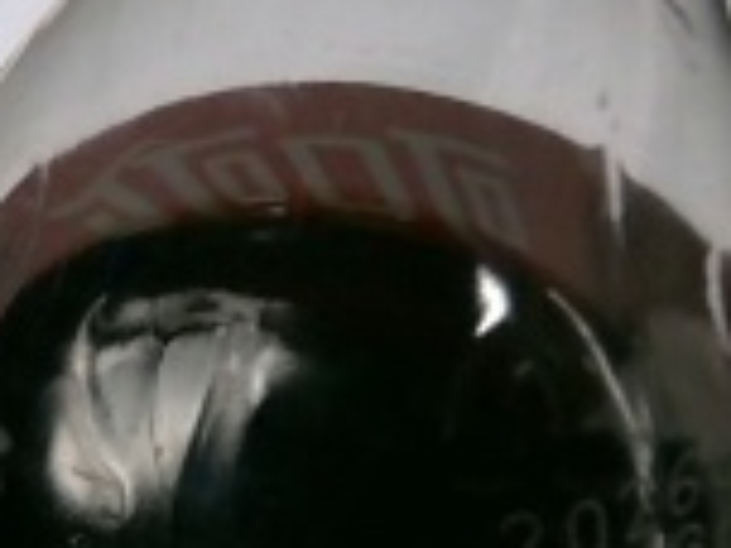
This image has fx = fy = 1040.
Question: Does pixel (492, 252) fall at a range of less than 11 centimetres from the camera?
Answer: yep

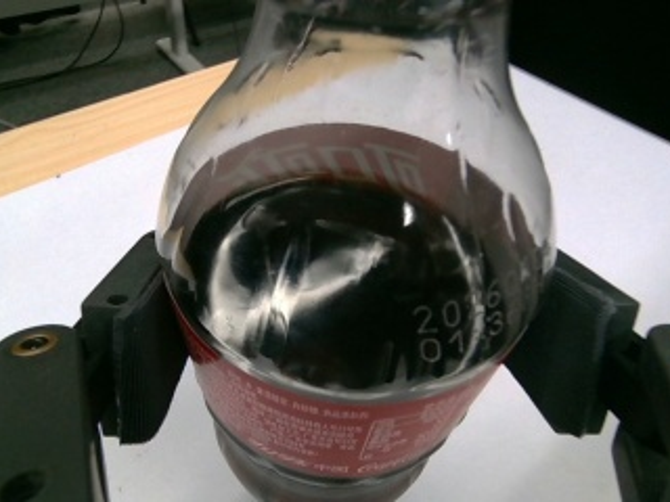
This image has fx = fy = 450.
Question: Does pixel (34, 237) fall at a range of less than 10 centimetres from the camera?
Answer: nope

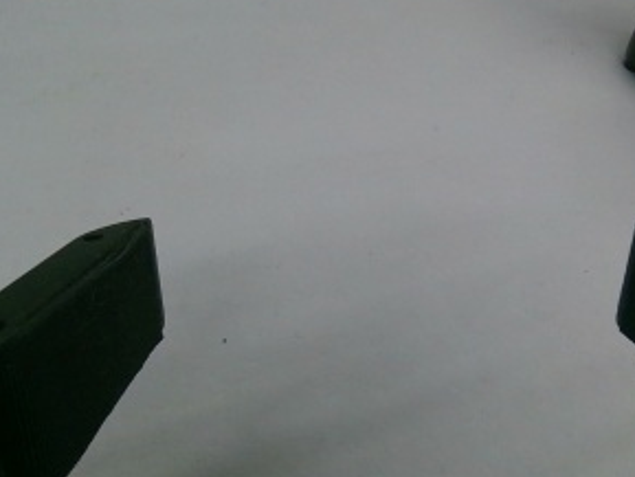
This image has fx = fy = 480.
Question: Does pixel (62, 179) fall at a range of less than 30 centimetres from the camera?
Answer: yep

